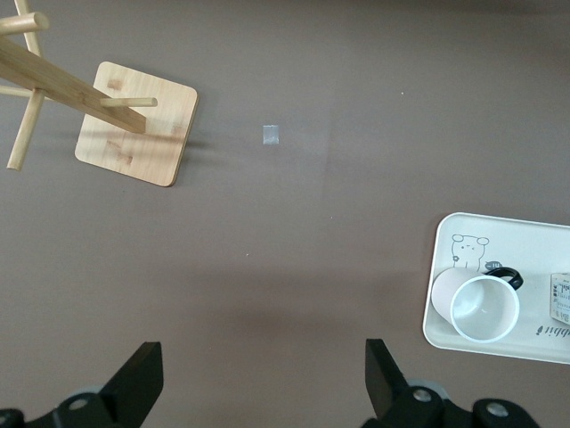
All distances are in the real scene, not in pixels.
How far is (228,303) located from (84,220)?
0.267 m

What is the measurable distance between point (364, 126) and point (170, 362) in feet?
1.611

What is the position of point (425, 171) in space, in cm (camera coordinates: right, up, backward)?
(21.8, 7.3, -54.5)

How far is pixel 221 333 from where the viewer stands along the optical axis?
21.90 inches

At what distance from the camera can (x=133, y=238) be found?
550 millimetres

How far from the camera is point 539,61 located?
537 millimetres

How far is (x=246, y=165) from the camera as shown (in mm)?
545

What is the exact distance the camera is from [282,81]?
0.539 meters

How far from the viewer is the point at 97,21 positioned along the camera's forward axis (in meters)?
0.536

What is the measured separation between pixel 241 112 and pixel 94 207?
0.915ft

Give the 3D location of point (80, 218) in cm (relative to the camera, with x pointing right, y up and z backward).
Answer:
(-33.2, -0.1, -54.9)

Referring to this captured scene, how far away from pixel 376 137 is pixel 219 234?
0.956 ft

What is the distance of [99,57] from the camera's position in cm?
53.8

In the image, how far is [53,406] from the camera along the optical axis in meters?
0.562
